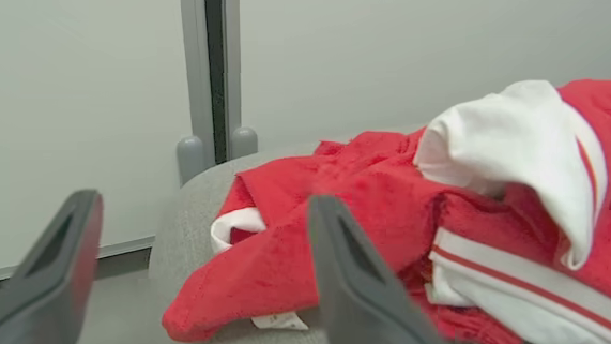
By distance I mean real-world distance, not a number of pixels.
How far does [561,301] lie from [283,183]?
170mm

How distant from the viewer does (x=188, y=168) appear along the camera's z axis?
73.8 cm

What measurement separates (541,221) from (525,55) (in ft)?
2.278

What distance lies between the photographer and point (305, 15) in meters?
0.696

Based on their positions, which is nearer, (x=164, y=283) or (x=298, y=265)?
(x=298, y=265)

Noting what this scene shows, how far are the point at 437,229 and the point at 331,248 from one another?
0.185 metres

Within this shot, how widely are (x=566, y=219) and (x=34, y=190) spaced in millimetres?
641

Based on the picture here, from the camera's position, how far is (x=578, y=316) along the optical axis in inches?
9.63

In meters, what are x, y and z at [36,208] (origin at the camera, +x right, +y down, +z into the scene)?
(-0.372, 0.051, 0.674)

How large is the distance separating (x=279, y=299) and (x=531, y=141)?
0.138m

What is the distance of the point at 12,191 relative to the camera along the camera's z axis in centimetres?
64.7

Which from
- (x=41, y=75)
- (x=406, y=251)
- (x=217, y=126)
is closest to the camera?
(x=406, y=251)

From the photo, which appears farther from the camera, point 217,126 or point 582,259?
point 217,126

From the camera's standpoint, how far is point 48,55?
0.586 meters

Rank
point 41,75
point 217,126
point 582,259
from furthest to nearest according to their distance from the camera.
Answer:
1. point 217,126
2. point 41,75
3. point 582,259

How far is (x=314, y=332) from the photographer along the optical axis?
288 mm

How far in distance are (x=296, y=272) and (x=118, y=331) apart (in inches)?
21.41

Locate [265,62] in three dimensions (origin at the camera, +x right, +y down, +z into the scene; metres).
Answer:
(-0.055, -0.147, 0.709)

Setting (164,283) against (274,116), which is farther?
(274,116)

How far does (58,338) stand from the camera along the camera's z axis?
77 millimetres

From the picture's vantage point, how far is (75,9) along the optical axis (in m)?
0.574

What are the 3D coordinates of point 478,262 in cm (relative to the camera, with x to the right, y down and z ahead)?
(7.8, 4.1, 25.6)

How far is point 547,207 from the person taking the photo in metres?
0.224
